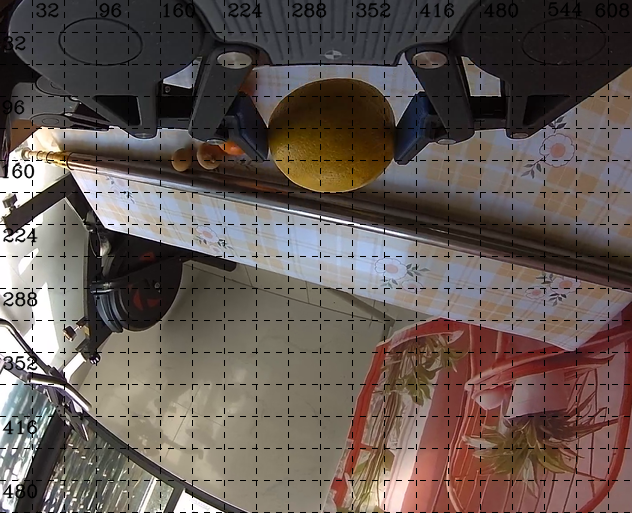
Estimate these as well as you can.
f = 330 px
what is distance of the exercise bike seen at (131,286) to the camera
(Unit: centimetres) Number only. 115.7
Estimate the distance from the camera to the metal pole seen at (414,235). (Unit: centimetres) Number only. 29.1
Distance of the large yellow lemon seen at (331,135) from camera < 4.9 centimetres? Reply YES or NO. NO
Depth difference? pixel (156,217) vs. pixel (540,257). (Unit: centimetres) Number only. 23.2
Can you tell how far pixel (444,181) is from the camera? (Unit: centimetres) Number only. 26.7
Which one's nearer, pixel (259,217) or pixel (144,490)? pixel (259,217)
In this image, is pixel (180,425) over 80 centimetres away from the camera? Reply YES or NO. YES
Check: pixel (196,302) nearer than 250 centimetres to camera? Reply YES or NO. YES
